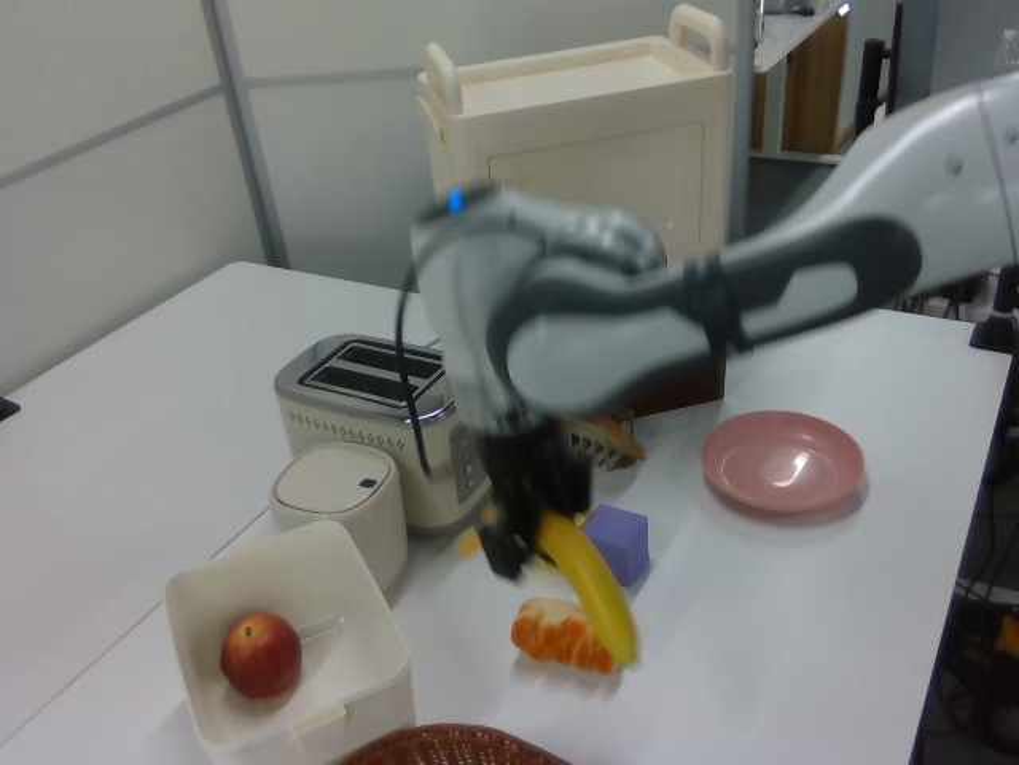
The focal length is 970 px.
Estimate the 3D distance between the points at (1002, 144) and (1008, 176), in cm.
1.8
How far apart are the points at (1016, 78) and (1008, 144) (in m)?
0.045
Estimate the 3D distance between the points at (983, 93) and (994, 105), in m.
0.014
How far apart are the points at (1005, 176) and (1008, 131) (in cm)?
2.4
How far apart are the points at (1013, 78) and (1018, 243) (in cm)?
9.2
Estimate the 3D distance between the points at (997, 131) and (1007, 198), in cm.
3.7
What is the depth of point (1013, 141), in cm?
52.7
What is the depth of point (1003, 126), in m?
0.531
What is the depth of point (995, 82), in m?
0.551
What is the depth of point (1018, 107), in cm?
53.0
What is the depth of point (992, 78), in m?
0.557
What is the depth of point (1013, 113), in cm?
53.0
